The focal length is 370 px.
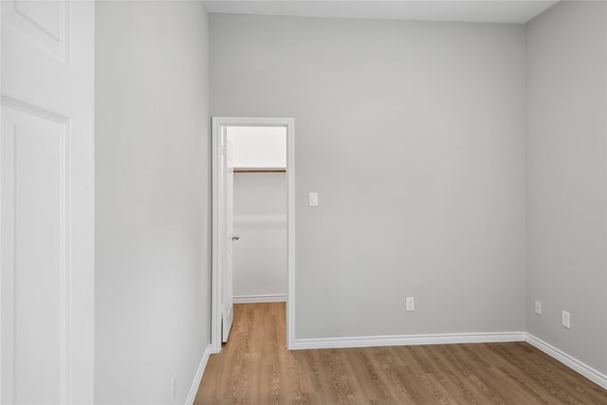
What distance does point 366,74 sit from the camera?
3287 millimetres

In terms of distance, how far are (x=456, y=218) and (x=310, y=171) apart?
1.41 meters

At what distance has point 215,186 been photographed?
10.4 ft

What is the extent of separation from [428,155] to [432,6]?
1.24m

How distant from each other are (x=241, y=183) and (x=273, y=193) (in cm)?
42

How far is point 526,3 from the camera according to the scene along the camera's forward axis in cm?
303

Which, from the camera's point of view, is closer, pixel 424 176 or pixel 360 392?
pixel 360 392

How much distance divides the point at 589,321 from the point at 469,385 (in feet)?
3.46

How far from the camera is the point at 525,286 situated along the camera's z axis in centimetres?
342

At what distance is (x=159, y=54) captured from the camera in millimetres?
1695

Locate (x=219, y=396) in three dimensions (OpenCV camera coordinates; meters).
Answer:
(-0.55, 1.29, 2.43)

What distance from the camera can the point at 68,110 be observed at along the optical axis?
74cm

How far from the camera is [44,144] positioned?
66 centimetres

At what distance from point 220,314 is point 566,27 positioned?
3682 mm

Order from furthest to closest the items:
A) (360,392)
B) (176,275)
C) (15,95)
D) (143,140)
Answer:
(360,392), (176,275), (143,140), (15,95)

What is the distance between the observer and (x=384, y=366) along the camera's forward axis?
9.46ft

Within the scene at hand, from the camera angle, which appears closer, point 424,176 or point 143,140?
point 143,140

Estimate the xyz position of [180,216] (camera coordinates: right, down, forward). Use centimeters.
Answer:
(-71, 8, 212)

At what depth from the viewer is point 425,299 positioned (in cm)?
336

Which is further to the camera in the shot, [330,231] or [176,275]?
[330,231]

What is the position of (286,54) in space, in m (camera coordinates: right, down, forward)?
(-0.15, -1.30, 3.24)

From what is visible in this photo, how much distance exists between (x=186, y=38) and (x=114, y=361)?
1.87 meters

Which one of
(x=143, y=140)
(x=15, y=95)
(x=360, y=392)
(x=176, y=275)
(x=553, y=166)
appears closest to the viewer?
(x=15, y=95)
